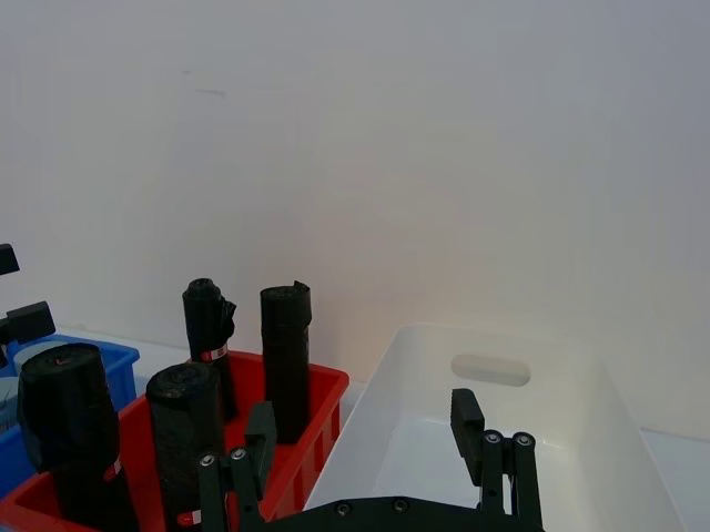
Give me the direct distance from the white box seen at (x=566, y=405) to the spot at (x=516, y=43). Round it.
35 cm
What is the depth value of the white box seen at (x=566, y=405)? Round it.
43 cm or so.
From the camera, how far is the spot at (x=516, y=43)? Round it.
About 41 cm from the camera.
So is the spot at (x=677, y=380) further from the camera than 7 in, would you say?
yes
